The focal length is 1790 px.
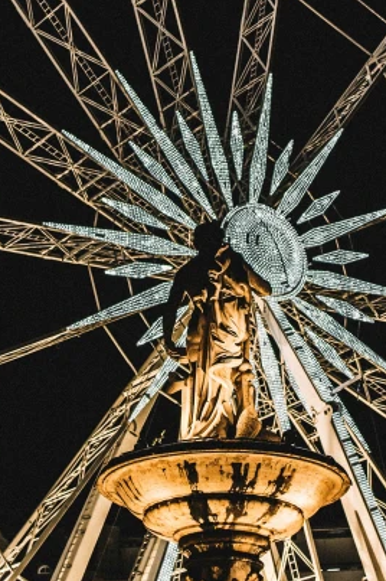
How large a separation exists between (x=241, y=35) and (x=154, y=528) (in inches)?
475

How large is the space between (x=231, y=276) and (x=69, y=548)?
29.6 ft

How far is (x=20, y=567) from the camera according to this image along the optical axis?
25257 mm

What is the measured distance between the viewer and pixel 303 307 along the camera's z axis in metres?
27.2

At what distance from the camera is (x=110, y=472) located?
59.5 feet

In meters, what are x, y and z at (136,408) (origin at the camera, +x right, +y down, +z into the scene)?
(-0.87, 1.80, 27.31)

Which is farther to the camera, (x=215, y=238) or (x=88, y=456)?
(x=88, y=456)

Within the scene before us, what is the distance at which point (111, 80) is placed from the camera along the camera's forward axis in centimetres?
2768

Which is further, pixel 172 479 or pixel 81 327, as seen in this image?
pixel 81 327

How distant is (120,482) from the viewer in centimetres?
1821

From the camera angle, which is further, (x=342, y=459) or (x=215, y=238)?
(x=342, y=459)

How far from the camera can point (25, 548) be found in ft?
88.5

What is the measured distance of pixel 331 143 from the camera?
2766 cm

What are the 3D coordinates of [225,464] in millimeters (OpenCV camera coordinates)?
(321, 1726, 17764)

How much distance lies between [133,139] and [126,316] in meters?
2.77

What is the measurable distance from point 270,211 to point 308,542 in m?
5.06

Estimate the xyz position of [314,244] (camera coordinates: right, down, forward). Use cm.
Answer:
(185, -70, 2715)

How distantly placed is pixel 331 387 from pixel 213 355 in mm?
8862

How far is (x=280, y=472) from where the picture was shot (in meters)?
17.9

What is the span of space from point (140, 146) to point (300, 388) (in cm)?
447

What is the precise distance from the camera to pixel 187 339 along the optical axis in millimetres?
19387
